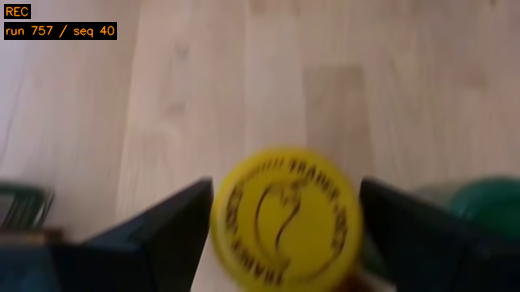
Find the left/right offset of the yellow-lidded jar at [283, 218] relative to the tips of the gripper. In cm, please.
left 0.3
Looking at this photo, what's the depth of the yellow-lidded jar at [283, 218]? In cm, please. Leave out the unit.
8.0
